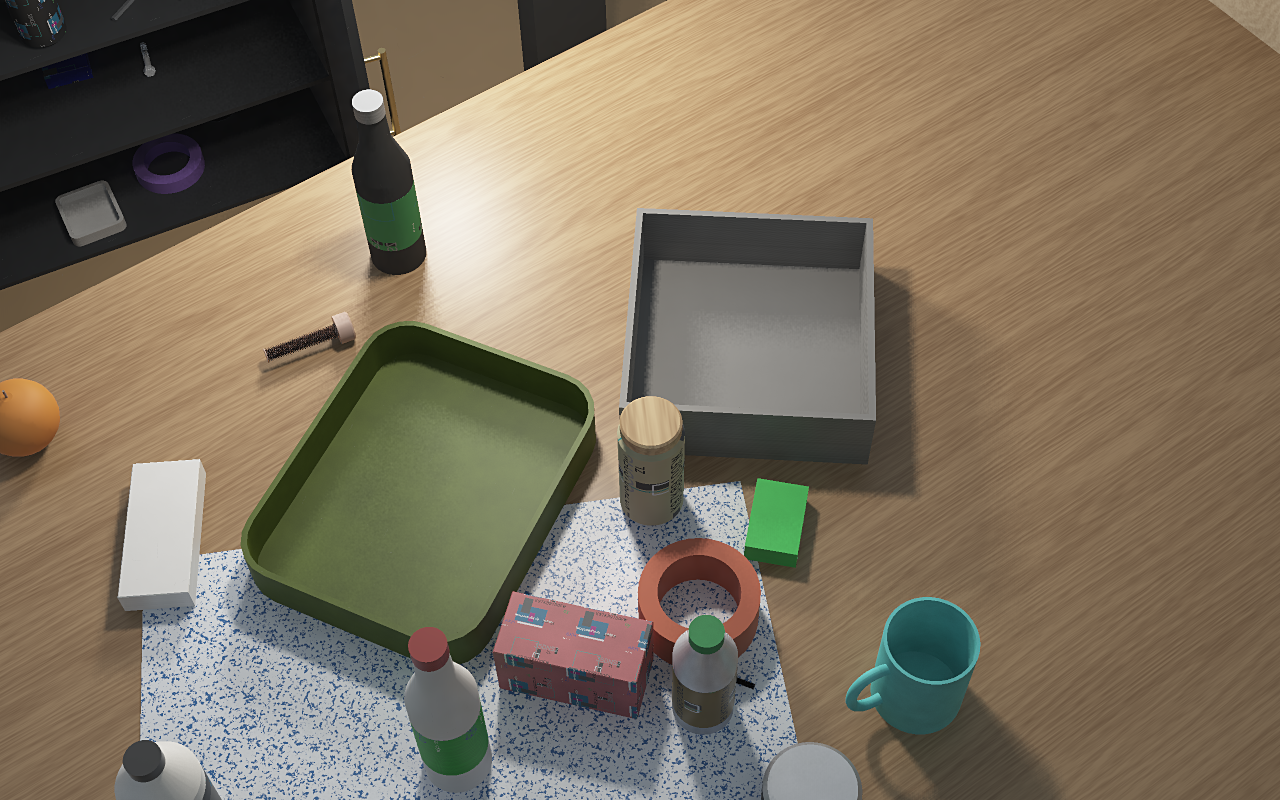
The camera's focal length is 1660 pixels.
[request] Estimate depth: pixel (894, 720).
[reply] Approx. 4.8 feet.
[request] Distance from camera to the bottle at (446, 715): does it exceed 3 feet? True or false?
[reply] True.
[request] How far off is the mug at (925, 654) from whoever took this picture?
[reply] Approx. 5.0 feet.
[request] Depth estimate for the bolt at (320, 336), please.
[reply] Approx. 5.6 feet.
